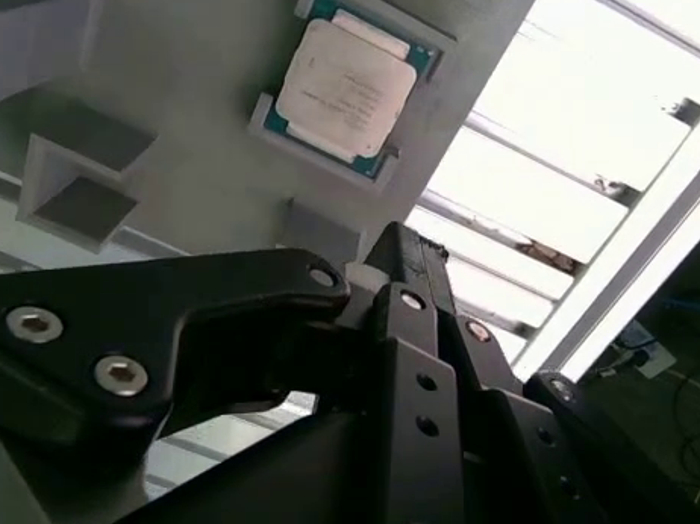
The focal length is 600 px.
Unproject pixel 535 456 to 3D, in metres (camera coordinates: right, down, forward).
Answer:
(0.028, 0.029, 0.087)

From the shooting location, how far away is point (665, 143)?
24.3cm

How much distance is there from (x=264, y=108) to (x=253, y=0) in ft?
0.125

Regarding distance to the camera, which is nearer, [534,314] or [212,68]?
[212,68]

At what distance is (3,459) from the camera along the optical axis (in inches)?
2.74

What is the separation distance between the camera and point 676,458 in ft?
4.589

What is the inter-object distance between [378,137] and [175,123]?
84mm

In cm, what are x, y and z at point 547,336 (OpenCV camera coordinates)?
(9.8, 3.7, 29.3)

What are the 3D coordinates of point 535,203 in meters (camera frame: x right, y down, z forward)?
(0.081, -0.025, 0.260)

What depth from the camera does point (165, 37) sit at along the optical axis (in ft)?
0.761

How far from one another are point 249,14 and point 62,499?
19.8cm

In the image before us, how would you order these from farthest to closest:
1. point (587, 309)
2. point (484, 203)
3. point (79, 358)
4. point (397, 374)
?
point (587, 309)
point (484, 203)
point (397, 374)
point (79, 358)

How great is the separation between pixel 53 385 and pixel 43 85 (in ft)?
0.705

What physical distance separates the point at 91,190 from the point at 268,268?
0.177m

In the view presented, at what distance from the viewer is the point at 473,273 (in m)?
0.280

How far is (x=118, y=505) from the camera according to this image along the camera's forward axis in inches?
2.73

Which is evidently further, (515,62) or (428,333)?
(515,62)

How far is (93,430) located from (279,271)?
0.162 ft

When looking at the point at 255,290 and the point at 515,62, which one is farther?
the point at 515,62

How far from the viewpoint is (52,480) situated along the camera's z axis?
0.069m

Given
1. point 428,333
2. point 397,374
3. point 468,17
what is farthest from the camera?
point 468,17

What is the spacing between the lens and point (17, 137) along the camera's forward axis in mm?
256

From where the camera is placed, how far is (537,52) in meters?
0.231
